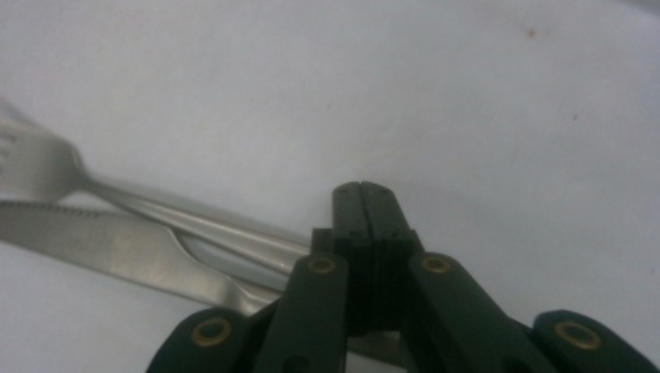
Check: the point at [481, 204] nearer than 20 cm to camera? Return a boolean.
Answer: true
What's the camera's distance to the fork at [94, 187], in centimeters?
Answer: about 11.9 cm
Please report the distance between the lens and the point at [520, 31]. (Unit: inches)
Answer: about 4.5 in
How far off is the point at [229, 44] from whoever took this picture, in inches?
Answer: about 4.8 in
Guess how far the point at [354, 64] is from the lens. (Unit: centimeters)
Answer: about 11.7 cm
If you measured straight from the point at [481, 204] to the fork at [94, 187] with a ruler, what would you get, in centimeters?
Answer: about 13.3 cm
